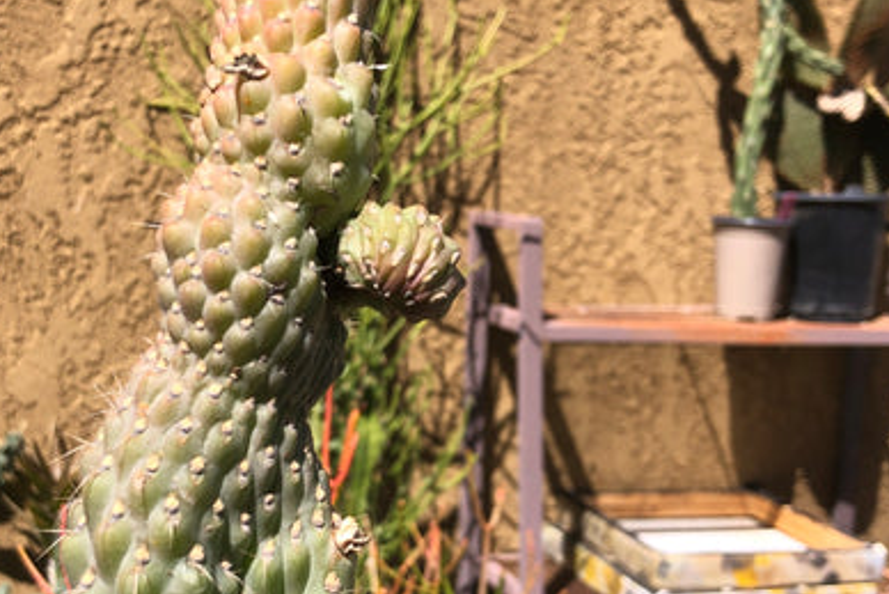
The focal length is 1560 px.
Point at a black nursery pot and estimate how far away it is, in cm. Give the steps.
Position in the image: (837, 253)
Endpoints: (828, 319), (844, 191)
Size in pixels = sqrt((844 - 828)^2 + (319 - 191)^2) = 129 px
Real size: about 11.5 cm
Depth = focal length * real size / size in pixels = 1560 * 11.5 / 129 = 139.1 cm
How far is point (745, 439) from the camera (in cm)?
159.4
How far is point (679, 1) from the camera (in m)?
1.477
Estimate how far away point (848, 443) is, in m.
1.606
